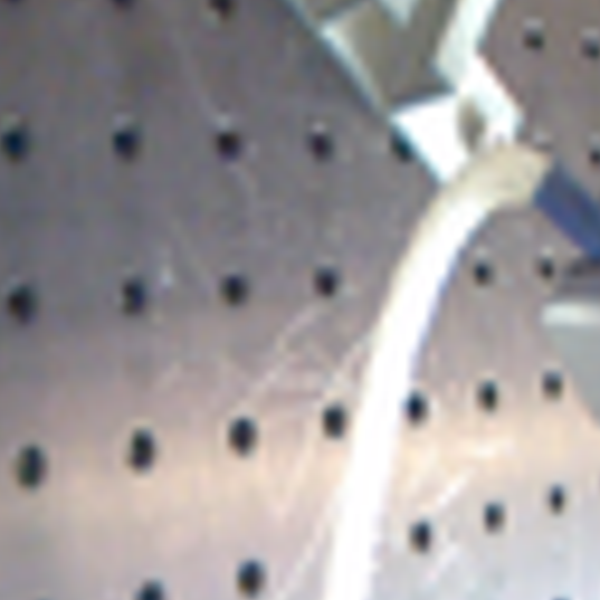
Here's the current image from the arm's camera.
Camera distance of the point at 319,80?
Around 23.7 centimetres.
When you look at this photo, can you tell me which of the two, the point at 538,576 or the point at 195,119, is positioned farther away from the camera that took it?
the point at 538,576
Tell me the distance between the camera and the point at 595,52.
Looks like 29.4 centimetres.
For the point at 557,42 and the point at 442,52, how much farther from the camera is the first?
I'd say 5.8 centimetres.
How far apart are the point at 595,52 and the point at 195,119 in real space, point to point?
Best guess: 13.8 centimetres.
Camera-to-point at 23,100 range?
Looks like 19.9 centimetres.
